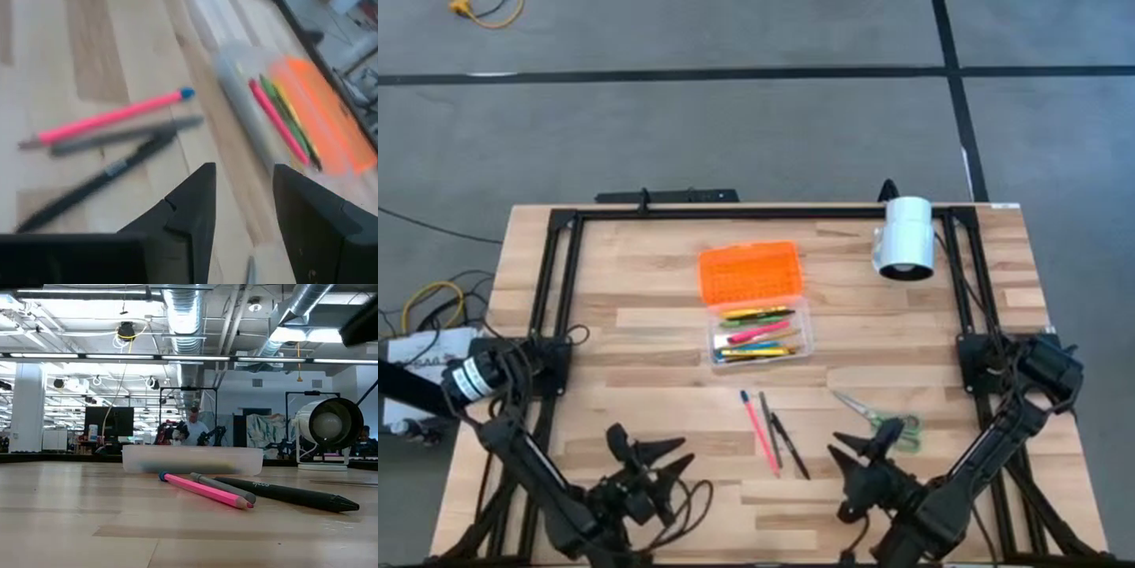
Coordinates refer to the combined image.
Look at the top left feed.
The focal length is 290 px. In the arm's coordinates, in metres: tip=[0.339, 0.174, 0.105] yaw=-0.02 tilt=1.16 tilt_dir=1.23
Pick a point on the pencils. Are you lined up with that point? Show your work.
Pencils: at (109, 115)
Going straight down, the gripper lands at: (117, 255)
Gap right in the image: about -0.031 m
Gap up in the image: about 0.105 m
Image right, in the arm's axes = (cos(yaw), sin(yaw)) = (cos(-0.02), sin(-0.02)) = (1.000, -0.020)
Image up, in the arm's axes = (-sin(yaw), cos(yaw)) = (0.020, 1.000)
Move = gap right * image right + gap up * image up = -0.031 * (1.000, -0.020) + 0.105 * (0.020, 1.000) = (-0.029, 0.106) m
Goal = tip + move = (0.339, 0.174) + (-0.029, 0.106) = (0.310, 0.280) m
Distance to move = sqrt((-0.029)^2 + 0.106^2) = 0.110 m
Lined up (within 0.02 m)? 0.110 >= 0.02, so no
